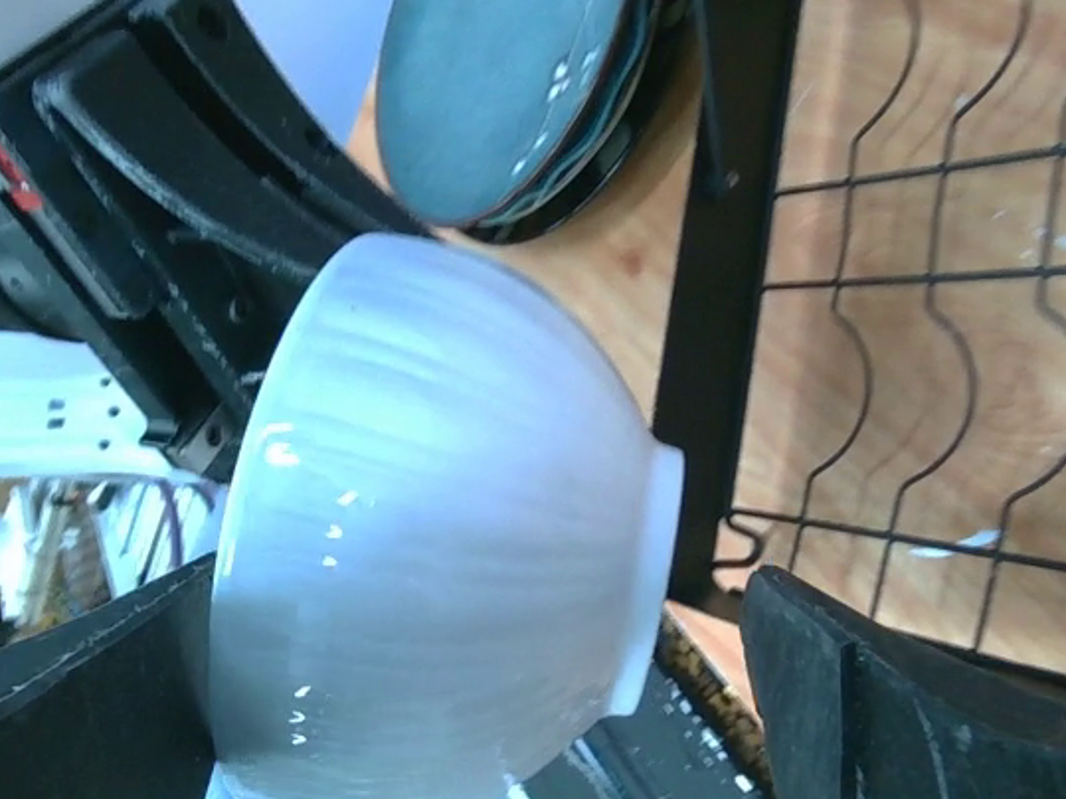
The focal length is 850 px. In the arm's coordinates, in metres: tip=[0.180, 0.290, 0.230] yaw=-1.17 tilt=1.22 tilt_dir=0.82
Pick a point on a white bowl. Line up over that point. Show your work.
White bowl: at (457, 493)
Where the gripper would land: (981, 585)
Offset right in the picture: about 0.020 m (as if seen from straight overhead; perspective puts the point's pixel left of the landing spot)
Offset up in the picture: about 0.010 m
Picture right, in the arm's axes = (cos(yaw), sin(yaw)) = (cos(-1.17), sin(-1.17)) = (0.390, -0.921)
Picture up, in the arm's axes = (-sin(yaw), cos(yaw)) = (0.921, 0.390)
Move = offset right * picture right + offset up * picture up = 0.020 * (0.390, -0.921) + 0.010 * (0.921, 0.390) = (0.017, -0.015) m
New position = tip + move = (0.180, 0.290) + (0.017, -0.015) = (0.197, 0.275) m
Distance to move = sqrt(0.017^2 + (-0.015)^2) = 0.023 m
Lined up already (within 0.02 m)? 0.023 >= 0.02, so no
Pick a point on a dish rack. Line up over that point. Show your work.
Dish rack: at (1015, 380)
Where the gripper would land: (981, 585)
Offset right in the picture: about 0.018 m
Offset up in the picture: about 0.067 m
Picture right, in the arm's axes = (cos(yaw), sin(yaw)) = (cos(-1.17), sin(-1.17)) = (0.390, -0.921)
Picture up, in the arm's axes = (-sin(yaw), cos(yaw)) = (0.921, 0.390)
Move = offset right * picture right + offset up * picture up = 0.018 * (0.390, -0.921) + 0.067 * (0.921, 0.390) = (0.069, 0.010) m
New position = tip + move = (0.180, 0.290) + (0.069, 0.010) = (0.249, 0.300) m
Distance to move = sqrt(0.069^2 + 0.010^2) = 0.070 m
Lined up already (within 0.02 m)? 0.070 >= 0.02, so no
